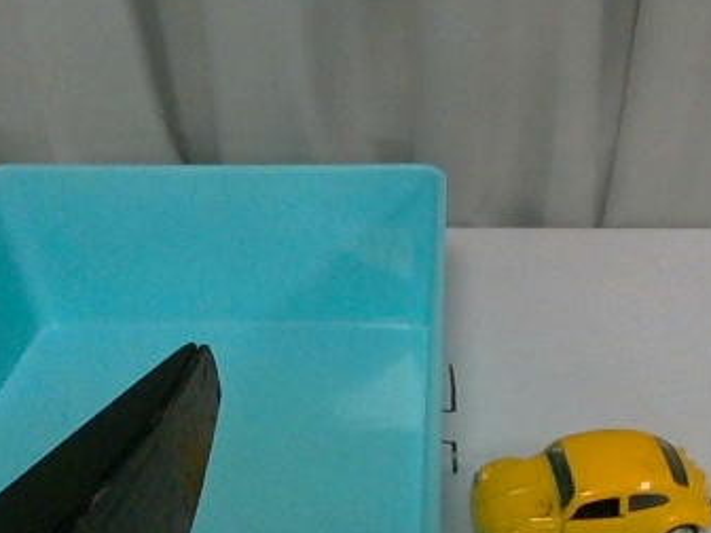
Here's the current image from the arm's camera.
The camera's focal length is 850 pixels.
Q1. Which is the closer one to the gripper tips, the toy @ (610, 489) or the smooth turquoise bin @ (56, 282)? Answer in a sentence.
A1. Of the toy @ (610, 489) and the smooth turquoise bin @ (56, 282), the one closer to the gripper's fingertips is the toy.

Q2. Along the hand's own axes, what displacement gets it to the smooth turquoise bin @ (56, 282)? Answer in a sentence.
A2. Using the gripper's own axes, the move from the fingertips to the smooth turquoise bin @ (56, 282) is 236 mm to the left, 216 mm down and 296 mm forward.

